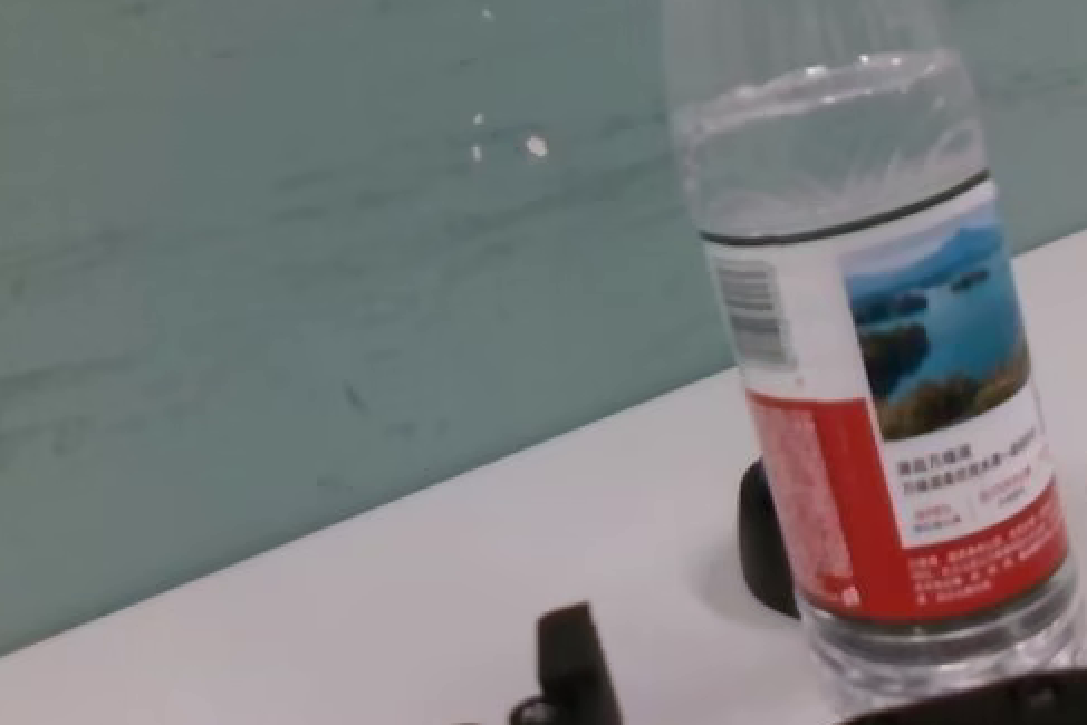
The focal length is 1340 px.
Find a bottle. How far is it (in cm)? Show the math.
Location: (840, 197)
Opposite edges: (708, 252), (994, 192)
Span in the image = √((994 - 708)² + (252 - 192)²) = 292 px
True span ≈ 5.9 cm
Depth = focal length · true span / span in the image = 1340 · 5.9 / 292 = 27.1 cm
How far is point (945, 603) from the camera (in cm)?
28.7
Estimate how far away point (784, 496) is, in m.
0.30
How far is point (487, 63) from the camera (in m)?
0.55
